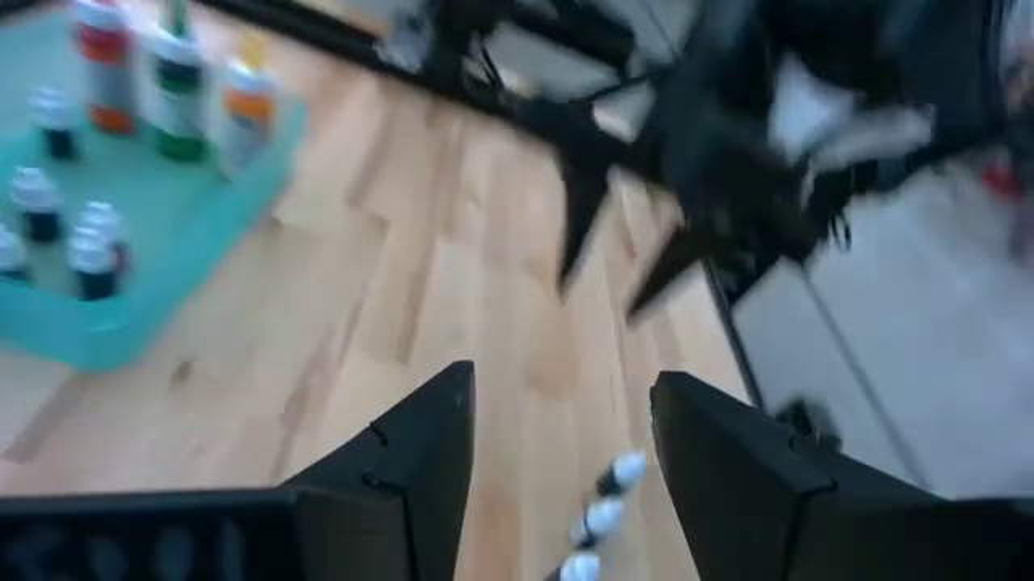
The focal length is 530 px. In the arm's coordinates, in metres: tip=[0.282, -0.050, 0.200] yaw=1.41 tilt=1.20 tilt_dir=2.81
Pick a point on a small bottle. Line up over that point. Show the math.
Small bottle: at (109, 115)
Spot straight below the gripper: below the image
Gap right in the image ~ -0.243 m
Gap up in the image ~ 0.273 m
Image right, in the arm's axes = (cos(yaw), sin(yaw)) = (cos(1.41), sin(1.41)) = (0.160, 0.987)
Image up, in the arm's axes = (-sin(yaw), cos(yaw)) = (-0.987, 0.160)
Move = gap right * image right + gap up * image up = -0.243 * (0.160, 0.987) + 0.273 * (-0.987, 0.160) = (-0.308, -0.196) m
Goal = tip + move = (0.282, -0.050) + (-0.308, -0.196) = (-0.026, -0.246) m
Length of the move = sqrt((-0.308)**2 + (-0.196)**2) = 0.365 m
Lined up before the move (within 0.02 m)? 0.365 >= 0.02, so no
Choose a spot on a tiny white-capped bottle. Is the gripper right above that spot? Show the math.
Tiny white-capped bottle: at (587, 531)
Spot straight below the gripper: below the image
Gap right in the image ~ 0.109 m
Gap up in the image ~ 0.058 m
Image right, in the arm's axes = (cos(yaw), sin(yaw)) = (cos(1.41), sin(1.41)) = (0.160, 0.987)
Image up, in the arm's axes = (-sin(yaw), cos(yaw)) = (-0.987, 0.160)
Move = gap right * image right + gap up * image up = 0.109 * (0.160, 0.987) + 0.058 * (-0.987, 0.160) = (-0.040, 0.117) m
Goal = tip + move = (0.282, -0.050) + (-0.040, 0.117) = (0.242, 0.067) m
Length of the move = sqrt((-0.040)**2 + 0.117**2) = 0.124 m
Lined up (within 0.02 m)? 0.124 >= 0.02, so no
